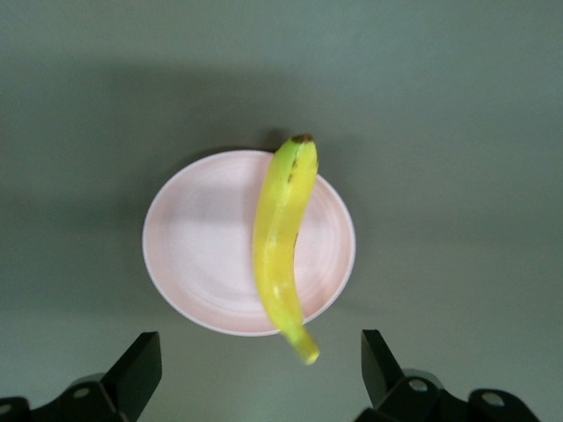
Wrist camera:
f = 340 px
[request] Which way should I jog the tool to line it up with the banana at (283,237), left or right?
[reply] right
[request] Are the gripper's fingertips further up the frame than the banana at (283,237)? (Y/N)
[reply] N
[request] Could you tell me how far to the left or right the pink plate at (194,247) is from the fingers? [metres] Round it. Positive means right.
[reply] -0.07
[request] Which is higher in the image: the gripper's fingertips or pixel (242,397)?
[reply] the gripper's fingertips
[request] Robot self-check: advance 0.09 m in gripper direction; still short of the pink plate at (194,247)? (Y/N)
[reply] Y
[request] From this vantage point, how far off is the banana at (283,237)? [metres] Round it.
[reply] 0.29
